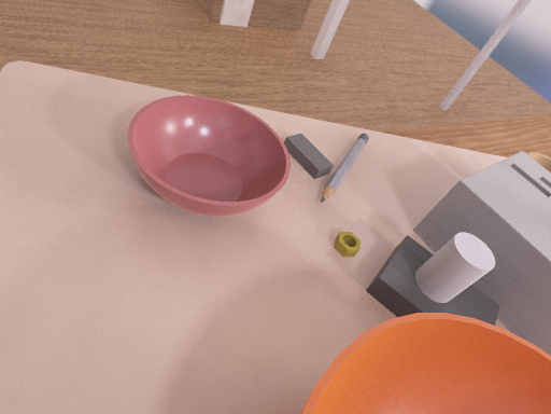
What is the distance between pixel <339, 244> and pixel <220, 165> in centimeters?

approx. 10cm

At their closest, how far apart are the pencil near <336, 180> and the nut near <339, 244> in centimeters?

approx. 3cm

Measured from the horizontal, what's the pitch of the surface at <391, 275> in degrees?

approx. 0 deg

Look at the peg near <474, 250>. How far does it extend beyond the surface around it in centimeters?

approx. 4cm

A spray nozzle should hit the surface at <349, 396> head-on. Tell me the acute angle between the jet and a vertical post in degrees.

approx. 57 deg

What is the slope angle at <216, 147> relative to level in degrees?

approx. 40 deg

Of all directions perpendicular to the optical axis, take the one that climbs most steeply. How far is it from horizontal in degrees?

approx. 46 deg

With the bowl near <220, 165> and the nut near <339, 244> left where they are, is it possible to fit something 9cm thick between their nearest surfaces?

no

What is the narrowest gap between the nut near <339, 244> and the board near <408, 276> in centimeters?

approx. 2cm

